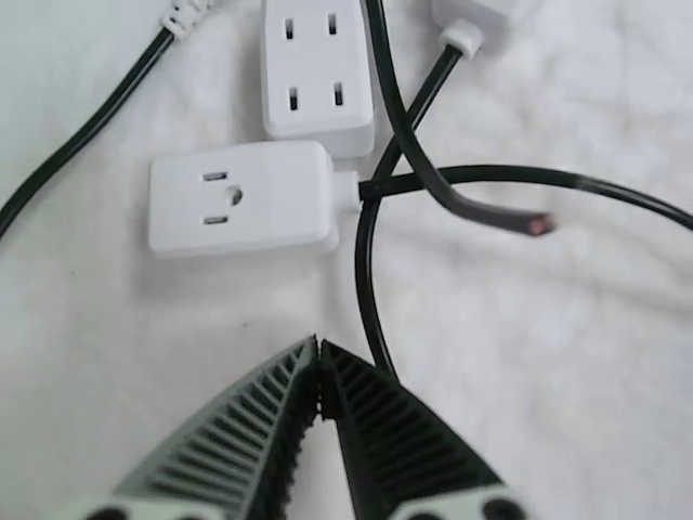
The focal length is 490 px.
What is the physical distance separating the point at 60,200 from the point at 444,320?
148mm

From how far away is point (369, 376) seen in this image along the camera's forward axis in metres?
0.12

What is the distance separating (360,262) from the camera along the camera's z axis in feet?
0.50

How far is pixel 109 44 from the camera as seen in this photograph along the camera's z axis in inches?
7.65

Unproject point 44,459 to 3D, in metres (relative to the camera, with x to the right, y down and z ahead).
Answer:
(-0.104, 0.072, 0.173)

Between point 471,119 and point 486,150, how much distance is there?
0.038 feet

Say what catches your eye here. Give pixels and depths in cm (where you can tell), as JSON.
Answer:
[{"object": "cord", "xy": [367, 248]}, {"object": "double socket", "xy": [316, 64], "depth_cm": 15.2}, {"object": "single socket", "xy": [237, 198]}]

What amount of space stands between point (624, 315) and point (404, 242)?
0.07 metres

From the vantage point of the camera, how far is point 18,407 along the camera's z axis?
17.7 centimetres

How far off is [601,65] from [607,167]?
34 millimetres

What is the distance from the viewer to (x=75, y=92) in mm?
195

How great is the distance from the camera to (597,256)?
0.508 ft

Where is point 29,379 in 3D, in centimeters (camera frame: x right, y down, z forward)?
(-11.2, 4.5, 17.8)

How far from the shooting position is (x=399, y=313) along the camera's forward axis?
6.30 inches

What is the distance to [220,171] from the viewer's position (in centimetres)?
14.8
